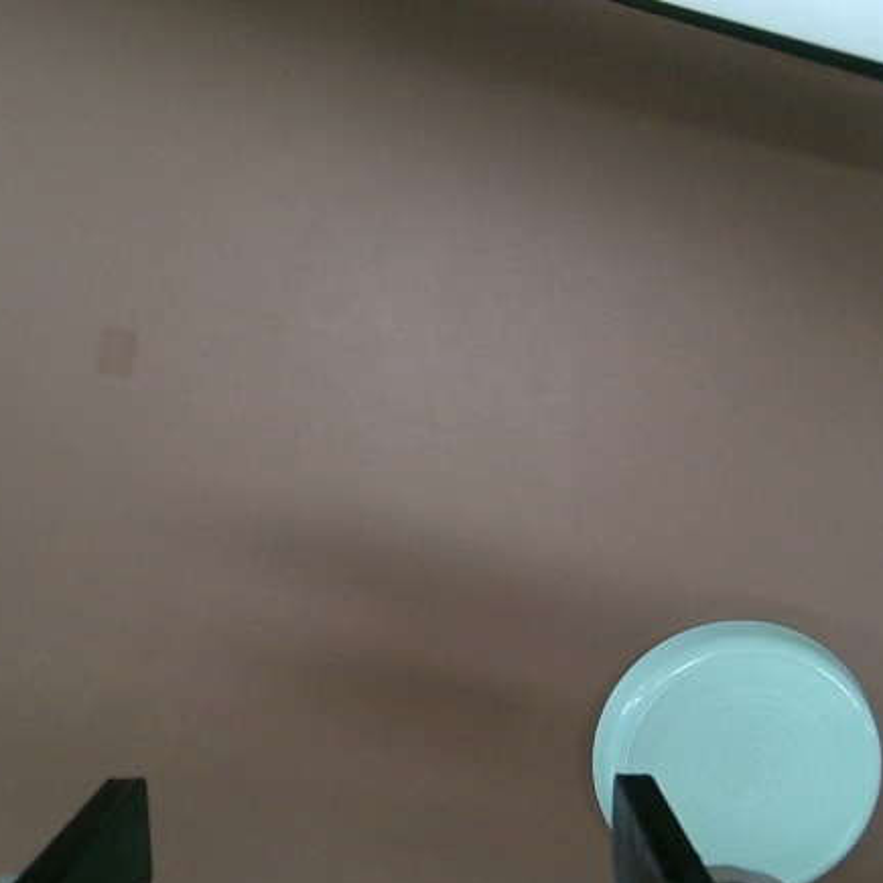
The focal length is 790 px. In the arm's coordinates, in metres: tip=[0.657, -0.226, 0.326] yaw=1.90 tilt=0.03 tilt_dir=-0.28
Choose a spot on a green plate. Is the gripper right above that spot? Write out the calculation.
Green plate: at (739, 752)
Where the gripper would land: (425, 534)
Offset right in the image ≈ 0.187 m
Offset up in the image ≈ -0.132 m
Image right, in the arm's axes = (cos(yaw), sin(yaw)) = (cos(1.90), sin(1.90)) = (-0.323, 0.946)
Image up, in the arm's axes = (-sin(yaw), cos(yaw)) = (-0.946, -0.323)
Move = offset right × image right + offset up × image up = 0.187 × (-0.323, 0.946) + (-0.132) × (-0.946, -0.323) = (0.064, 0.220) m
Target = tip + move = (0.657, -0.226) + (0.064, 0.220) = (0.721, -0.006) m
Distance to move = √(0.064² + 0.220²) = 0.229 m
Lined up (within 0.02 m)? 0.229 ≥ 0.02, so no
